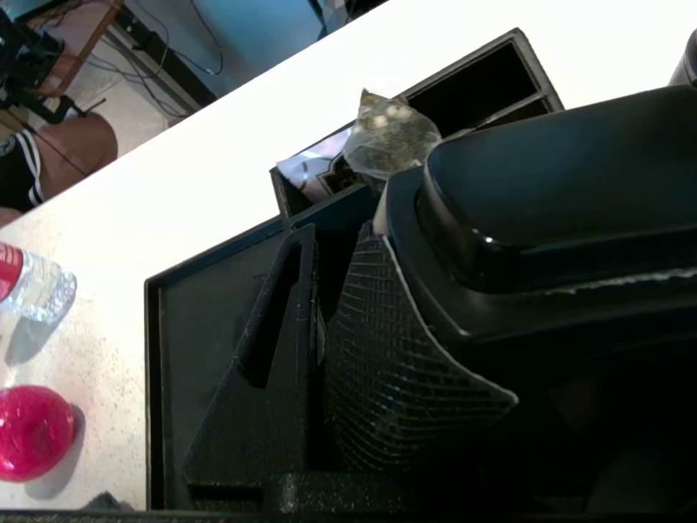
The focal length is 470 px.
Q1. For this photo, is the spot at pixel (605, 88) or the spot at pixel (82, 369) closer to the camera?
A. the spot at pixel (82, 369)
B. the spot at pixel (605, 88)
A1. B

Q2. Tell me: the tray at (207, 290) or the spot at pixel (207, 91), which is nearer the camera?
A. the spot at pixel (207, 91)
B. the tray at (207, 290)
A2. B

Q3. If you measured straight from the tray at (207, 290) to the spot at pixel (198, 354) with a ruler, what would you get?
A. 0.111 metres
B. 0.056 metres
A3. B

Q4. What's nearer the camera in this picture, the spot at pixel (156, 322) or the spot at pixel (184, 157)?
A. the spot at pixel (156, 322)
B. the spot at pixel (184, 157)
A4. A

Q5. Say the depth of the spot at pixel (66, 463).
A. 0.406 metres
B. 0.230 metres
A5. A

